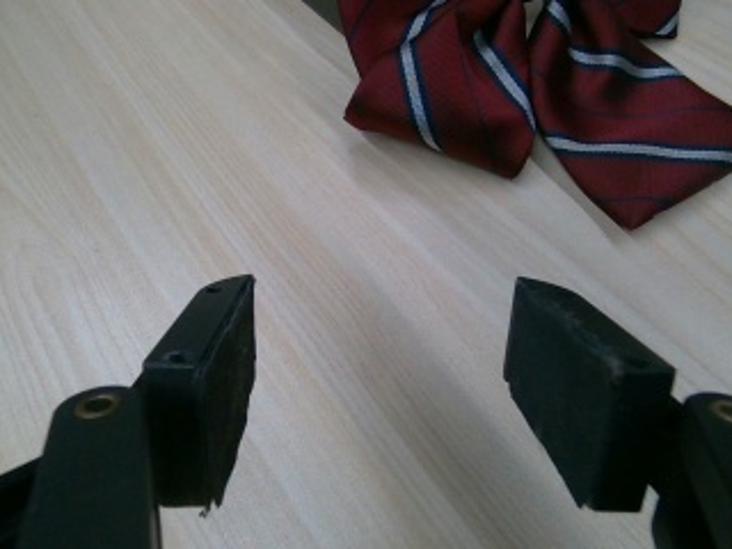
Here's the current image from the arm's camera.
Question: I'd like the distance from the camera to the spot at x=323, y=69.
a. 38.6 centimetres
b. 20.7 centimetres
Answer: b. 20.7 centimetres

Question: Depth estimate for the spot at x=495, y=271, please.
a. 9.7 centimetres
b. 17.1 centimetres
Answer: b. 17.1 centimetres

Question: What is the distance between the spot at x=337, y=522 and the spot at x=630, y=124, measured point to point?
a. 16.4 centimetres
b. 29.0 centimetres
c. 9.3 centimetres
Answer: a. 16.4 centimetres

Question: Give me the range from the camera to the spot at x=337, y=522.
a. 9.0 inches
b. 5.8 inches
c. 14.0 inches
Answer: b. 5.8 inches

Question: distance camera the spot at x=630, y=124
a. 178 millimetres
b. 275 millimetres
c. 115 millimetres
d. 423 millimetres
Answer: a. 178 millimetres

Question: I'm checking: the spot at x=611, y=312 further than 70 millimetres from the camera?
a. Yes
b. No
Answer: a. Yes

